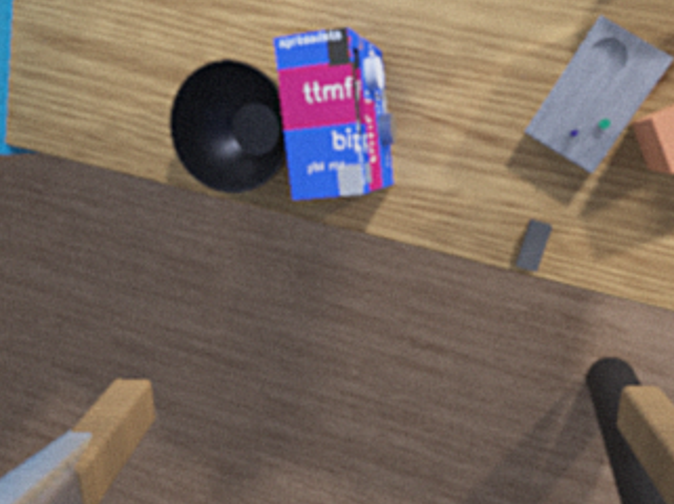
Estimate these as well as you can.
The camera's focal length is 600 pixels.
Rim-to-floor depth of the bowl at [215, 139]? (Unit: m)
approx. 0.054 meters
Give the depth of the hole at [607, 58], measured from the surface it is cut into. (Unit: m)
approx. 0.005 meters
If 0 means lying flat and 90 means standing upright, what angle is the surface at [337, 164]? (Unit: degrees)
approx. 0 degrees
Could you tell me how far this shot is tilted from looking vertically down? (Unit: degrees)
approx. 20 degrees
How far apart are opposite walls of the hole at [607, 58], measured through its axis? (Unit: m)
approx. 0.029 meters
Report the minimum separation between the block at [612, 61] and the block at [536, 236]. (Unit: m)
approx. 0.052 meters
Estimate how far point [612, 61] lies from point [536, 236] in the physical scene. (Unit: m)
approx. 0.144 meters
